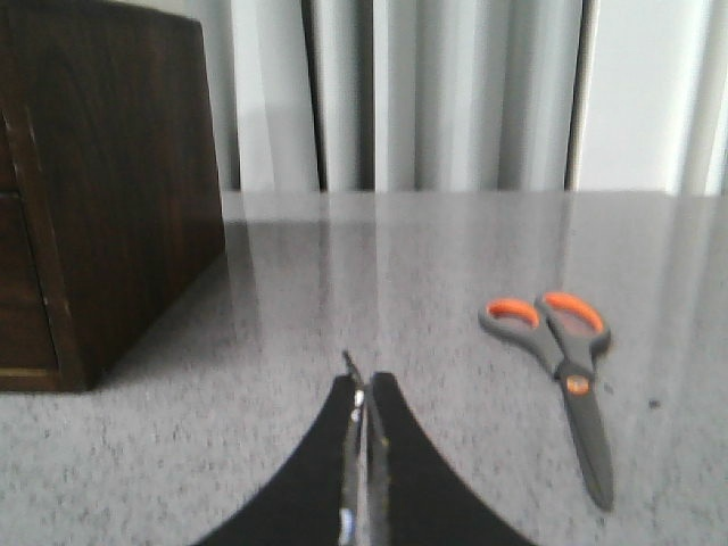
(1) Is the scissors located at column 557, row 338 lost if only the right half of the frame is kept?
Solution: No.
(2) If the next step is grabbing the scissors located at column 557, row 338, which way, right or left in the camera image, should the gripper head?
Solution: Right.
